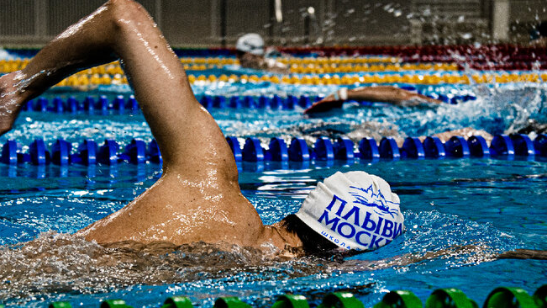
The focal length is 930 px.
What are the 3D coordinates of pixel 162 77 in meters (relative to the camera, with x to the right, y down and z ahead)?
(-0.30, -0.21, 2.53)

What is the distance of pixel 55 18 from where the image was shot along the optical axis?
57.7 ft

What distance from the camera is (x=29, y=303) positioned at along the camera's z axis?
7.74 ft

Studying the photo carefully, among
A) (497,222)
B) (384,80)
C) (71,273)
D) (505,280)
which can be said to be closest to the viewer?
(71,273)

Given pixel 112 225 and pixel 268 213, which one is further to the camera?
pixel 268 213

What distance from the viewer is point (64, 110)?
303 inches

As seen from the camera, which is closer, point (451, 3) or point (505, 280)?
point (505, 280)

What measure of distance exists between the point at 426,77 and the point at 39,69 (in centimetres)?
783

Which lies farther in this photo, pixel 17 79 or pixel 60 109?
pixel 60 109

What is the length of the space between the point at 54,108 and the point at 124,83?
2.21 m

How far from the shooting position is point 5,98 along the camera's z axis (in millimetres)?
2598

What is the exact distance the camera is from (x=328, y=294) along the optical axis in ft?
8.15

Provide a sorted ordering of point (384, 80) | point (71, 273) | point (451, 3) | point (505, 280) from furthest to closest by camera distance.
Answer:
point (451, 3)
point (384, 80)
point (505, 280)
point (71, 273)

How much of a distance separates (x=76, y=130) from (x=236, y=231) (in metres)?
4.37

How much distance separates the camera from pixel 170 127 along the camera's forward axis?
8.40ft

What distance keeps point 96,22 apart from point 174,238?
64 cm

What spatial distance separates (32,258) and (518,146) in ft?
13.2

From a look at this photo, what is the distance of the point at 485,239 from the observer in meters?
3.51

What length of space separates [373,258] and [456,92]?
6476 millimetres

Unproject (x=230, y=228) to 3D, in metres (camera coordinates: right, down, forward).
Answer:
(-0.12, 0.21, 2.62)

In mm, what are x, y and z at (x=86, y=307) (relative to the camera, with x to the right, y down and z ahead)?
(-488, 399, 2394)

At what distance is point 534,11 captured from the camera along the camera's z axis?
18.2 m

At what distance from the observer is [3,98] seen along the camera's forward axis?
8.52 ft
